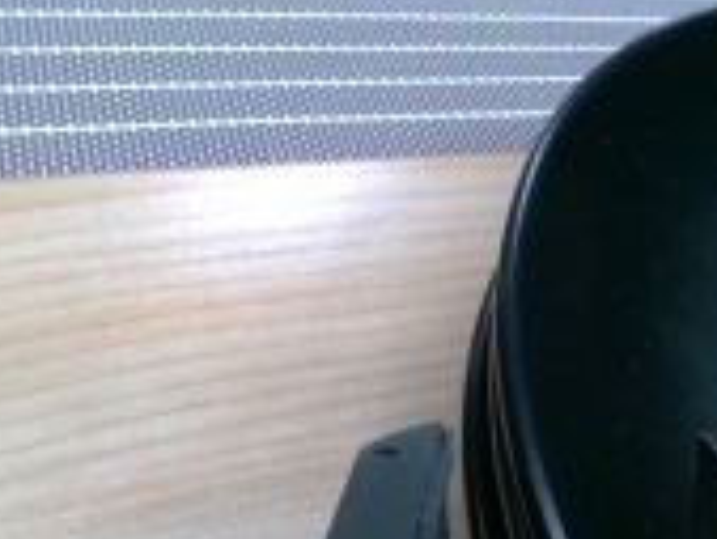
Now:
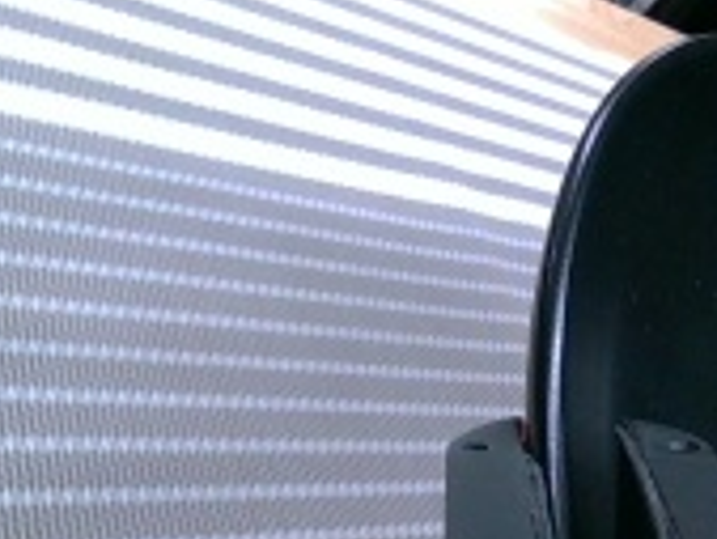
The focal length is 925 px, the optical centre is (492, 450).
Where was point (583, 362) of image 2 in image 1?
moved
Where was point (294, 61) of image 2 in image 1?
out of view
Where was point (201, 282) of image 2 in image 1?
out of view
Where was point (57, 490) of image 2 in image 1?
[287, 43]
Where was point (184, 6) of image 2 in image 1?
out of view
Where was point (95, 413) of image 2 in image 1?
out of view
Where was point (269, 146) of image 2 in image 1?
out of view
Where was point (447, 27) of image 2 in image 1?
out of view
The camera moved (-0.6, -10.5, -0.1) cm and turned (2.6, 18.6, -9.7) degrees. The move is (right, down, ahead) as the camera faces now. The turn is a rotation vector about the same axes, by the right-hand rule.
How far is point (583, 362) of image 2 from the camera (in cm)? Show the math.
Same point in image 1: it moved, so can't triangulate
Depth by eye ≈ 13.8 cm
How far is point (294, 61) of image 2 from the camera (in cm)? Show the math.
Same point in image 1: out of view, so can't triangulate
Depth by eye ≈ 32.4 cm
